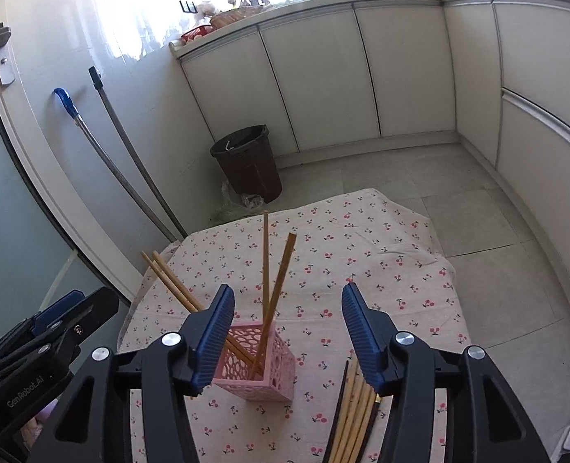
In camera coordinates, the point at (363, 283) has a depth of 14.2 in.
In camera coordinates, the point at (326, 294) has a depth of 14.6 in.
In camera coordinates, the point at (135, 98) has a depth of 26.8 in.
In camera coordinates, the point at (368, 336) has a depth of 3.1 in.
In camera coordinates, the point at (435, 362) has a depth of 2.6 in.
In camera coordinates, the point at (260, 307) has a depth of 15.6 in.
